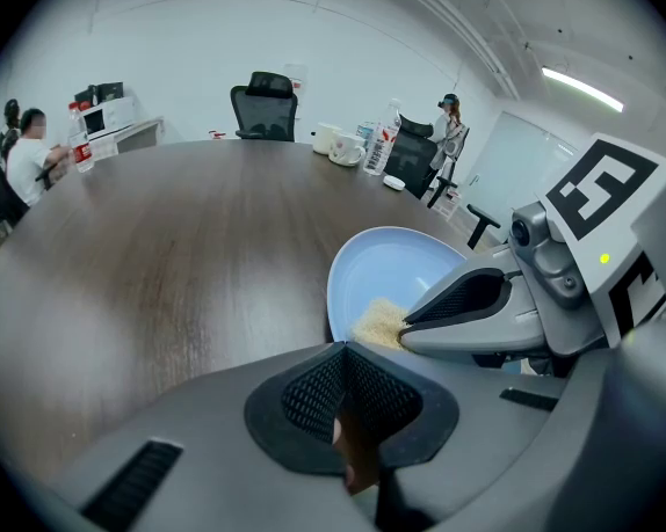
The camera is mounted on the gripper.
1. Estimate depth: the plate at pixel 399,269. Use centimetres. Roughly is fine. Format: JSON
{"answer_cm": 23}
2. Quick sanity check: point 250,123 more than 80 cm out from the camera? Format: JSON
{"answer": true}
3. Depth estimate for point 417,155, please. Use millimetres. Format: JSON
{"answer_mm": 1405}
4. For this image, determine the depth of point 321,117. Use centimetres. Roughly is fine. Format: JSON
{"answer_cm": 195}
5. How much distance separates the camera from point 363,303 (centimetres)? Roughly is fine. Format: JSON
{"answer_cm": 18}
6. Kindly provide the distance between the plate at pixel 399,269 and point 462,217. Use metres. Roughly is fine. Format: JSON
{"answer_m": 4.07}
